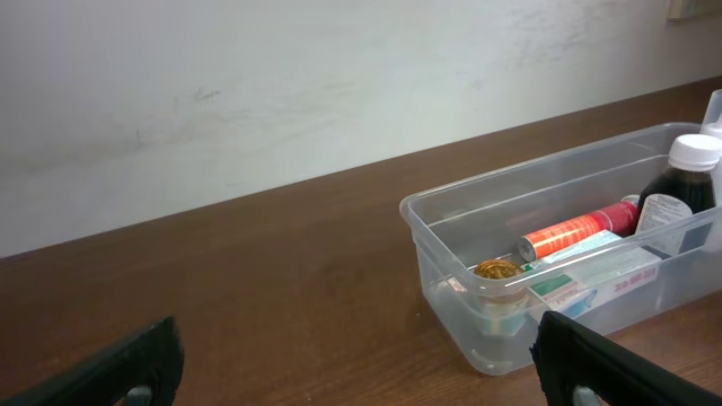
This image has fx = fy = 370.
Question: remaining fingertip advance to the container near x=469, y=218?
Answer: 24.4 cm

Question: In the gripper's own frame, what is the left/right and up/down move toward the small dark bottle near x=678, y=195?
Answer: right 27.1 cm and down 5.7 cm

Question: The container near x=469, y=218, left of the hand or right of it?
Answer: right

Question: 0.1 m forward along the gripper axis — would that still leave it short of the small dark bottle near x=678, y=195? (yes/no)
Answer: yes

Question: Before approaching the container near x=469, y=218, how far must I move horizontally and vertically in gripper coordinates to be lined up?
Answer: right 10.5 cm and down 9.7 cm

